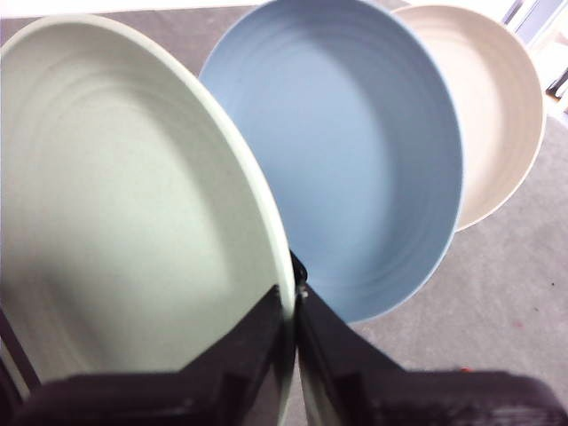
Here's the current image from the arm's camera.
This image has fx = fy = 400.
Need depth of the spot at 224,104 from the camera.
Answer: 0.285 metres.
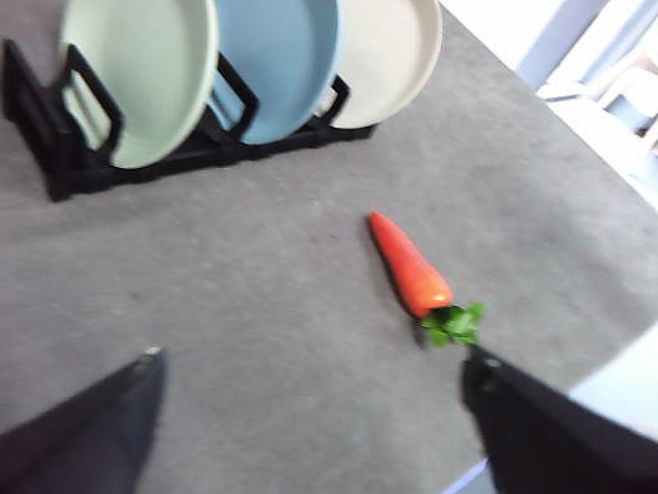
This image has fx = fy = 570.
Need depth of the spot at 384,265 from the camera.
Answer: 0.594 metres.
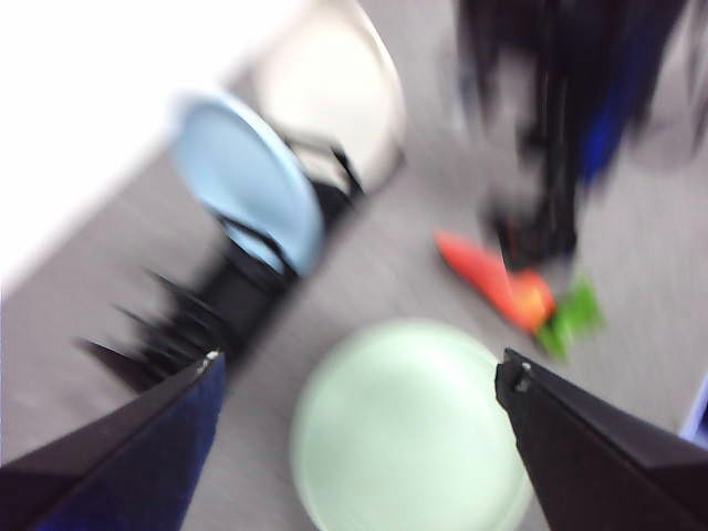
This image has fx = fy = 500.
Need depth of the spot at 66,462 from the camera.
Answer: 0.078 metres.
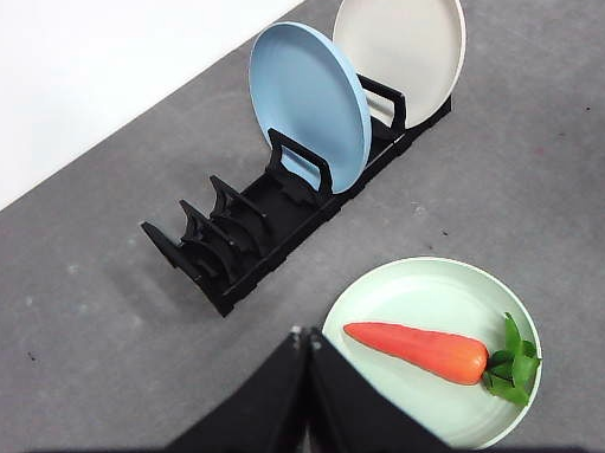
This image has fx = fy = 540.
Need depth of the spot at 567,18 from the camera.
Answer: 0.779 metres.
